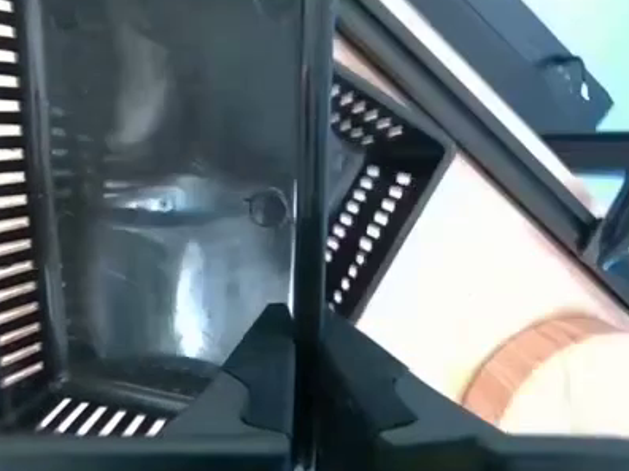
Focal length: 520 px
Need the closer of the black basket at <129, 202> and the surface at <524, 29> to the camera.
black basket at <129, 202>
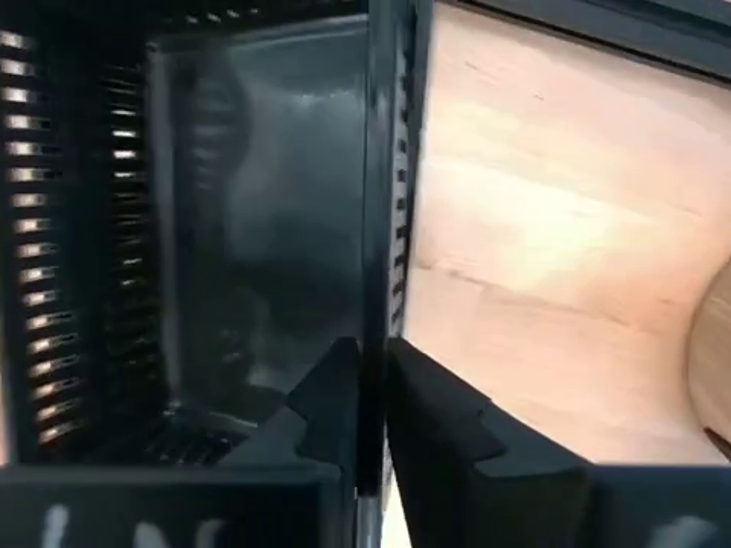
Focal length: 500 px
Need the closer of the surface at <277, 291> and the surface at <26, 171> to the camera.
surface at <26, 171>
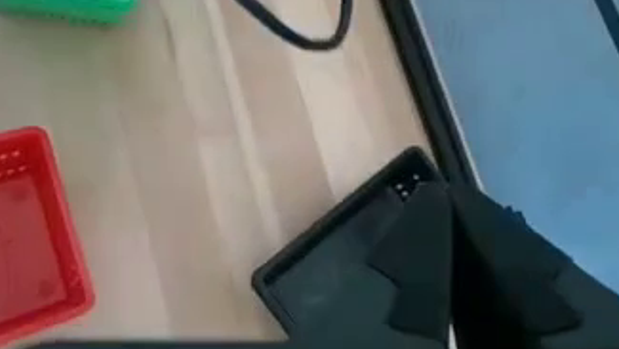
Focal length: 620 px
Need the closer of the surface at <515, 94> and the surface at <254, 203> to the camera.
surface at <254, 203>
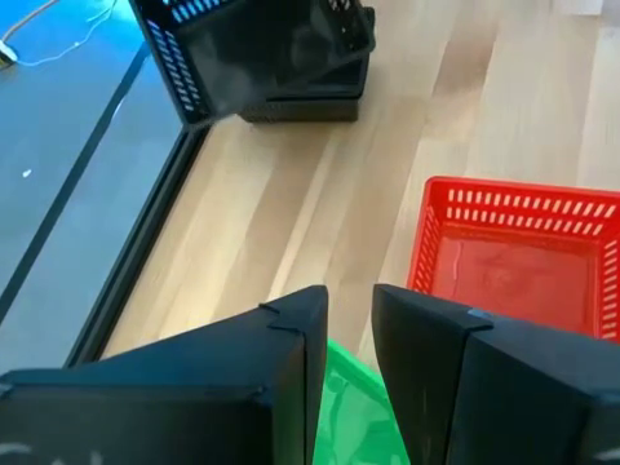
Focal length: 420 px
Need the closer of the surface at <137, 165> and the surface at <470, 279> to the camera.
surface at <470, 279>
